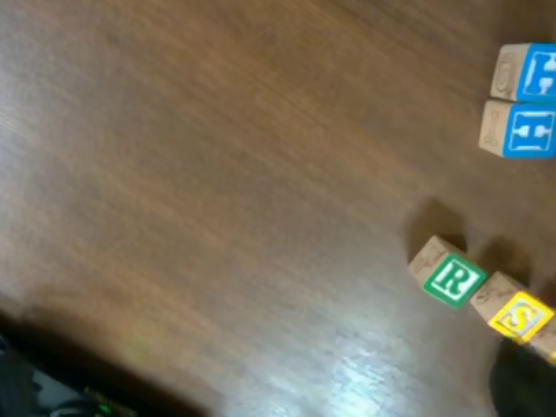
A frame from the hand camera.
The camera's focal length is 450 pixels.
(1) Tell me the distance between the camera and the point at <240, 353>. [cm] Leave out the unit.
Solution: 34.0
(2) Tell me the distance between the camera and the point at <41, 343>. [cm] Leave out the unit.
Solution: 33.6
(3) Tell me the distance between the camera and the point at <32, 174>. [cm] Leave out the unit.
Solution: 29.7
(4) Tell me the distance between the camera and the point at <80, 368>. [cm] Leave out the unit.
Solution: 34.1
